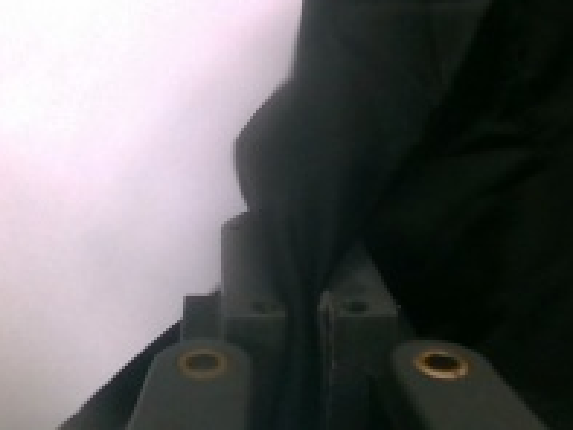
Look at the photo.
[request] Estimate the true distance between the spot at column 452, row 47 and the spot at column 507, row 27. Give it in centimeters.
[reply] 2.9 cm.
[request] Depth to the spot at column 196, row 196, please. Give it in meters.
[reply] 0.150 m.
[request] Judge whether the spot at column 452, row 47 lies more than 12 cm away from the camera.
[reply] Yes.
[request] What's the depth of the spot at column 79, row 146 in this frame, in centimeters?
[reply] 15.9 cm.
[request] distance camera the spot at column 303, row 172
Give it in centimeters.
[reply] 10.4 cm.
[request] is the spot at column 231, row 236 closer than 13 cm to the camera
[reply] Yes.
